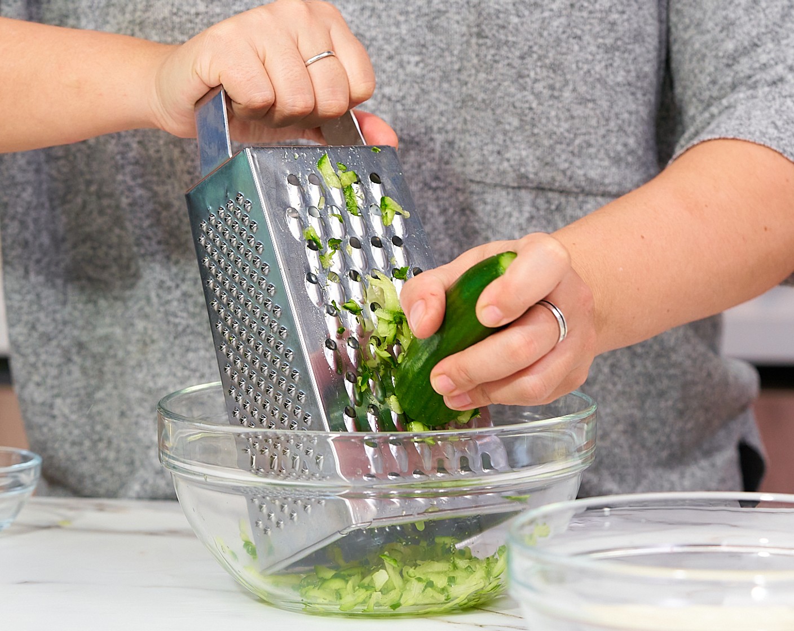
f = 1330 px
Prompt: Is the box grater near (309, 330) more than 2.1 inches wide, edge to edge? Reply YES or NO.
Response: YES.

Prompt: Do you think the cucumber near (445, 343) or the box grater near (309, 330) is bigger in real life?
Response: The box grater.

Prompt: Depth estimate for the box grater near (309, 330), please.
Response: 26.4 inches.

